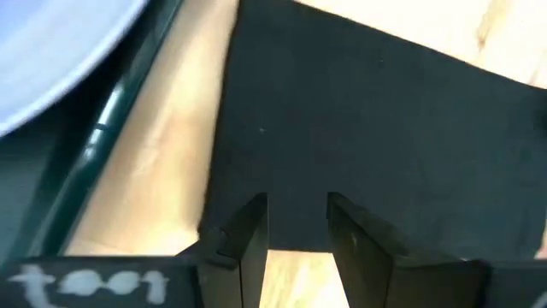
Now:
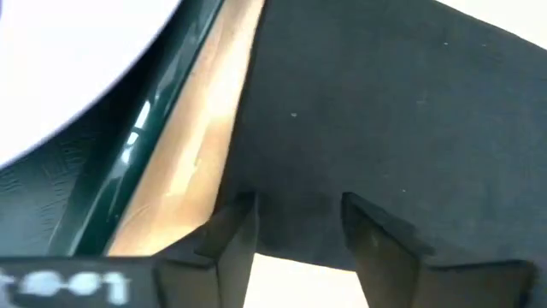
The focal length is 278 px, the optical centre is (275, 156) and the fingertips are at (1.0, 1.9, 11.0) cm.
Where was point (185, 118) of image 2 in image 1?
[148, 111]
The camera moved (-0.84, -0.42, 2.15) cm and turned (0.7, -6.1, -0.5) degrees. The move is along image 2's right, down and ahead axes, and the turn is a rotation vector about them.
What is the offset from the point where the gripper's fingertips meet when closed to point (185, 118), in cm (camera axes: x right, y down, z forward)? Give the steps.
Match in image 1: (148, 111)
Lens distortion: small
With the camera's turn undone = (148, 111) rotated by (-0.7, 6.1, 0.5) degrees = (183, 115)
Disparity in y = 115 - 118 = -3 px, too small to triangulate
Depth ≈ 9.4 cm
Right of the camera = (x - centre x) · depth / focal length = (185 - 275) · 9.4 / 278 = -3.0 cm
Down from the camera = (y - centre y) · depth / focal length = (118 - 156) · 9.4 / 278 = -1.3 cm
Offset = (right, down, depth) - fingertips = (-3.0, -1.3, 9.4) - (1.0, 1.9, 11.0) = (-4.0, -3.2, -1.6) cm
Between the fingers? no
